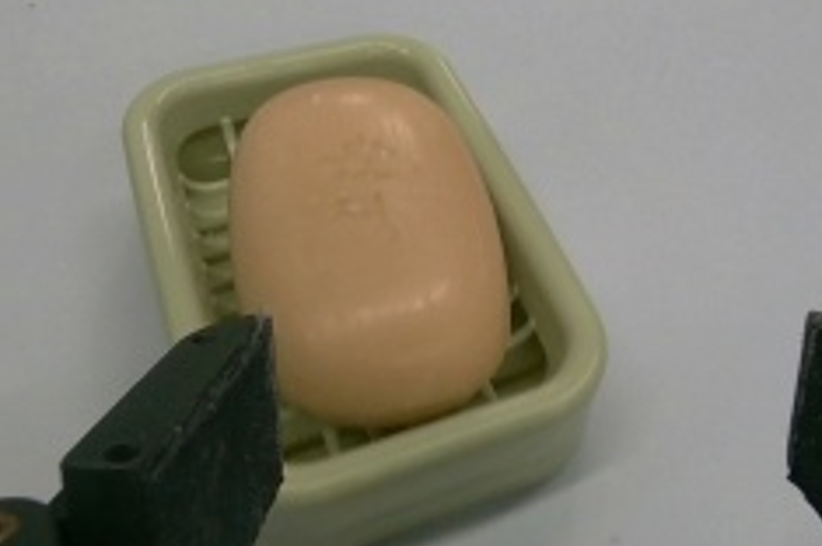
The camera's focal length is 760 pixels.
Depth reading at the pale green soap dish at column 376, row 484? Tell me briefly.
Roughly 14 centimetres from the viewpoint.
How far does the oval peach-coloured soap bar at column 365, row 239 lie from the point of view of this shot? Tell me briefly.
Maybe 15 centimetres.
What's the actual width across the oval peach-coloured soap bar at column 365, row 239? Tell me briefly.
About 5 centimetres.
